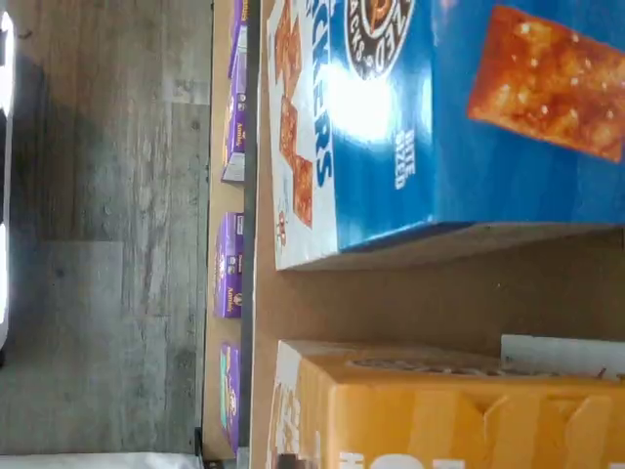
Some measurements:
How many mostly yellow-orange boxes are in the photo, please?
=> There is one mostly yellow-orange box, at the bottom of the photo.
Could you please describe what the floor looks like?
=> The floor looks like greyish wood planks.
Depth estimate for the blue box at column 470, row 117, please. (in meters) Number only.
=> 0.120
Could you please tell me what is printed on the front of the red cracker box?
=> The cracker box is actually blue rather than red, and it shows pictures of orange-brown crackers.
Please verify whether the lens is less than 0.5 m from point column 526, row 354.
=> Yes
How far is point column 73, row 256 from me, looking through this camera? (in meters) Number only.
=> 0.978
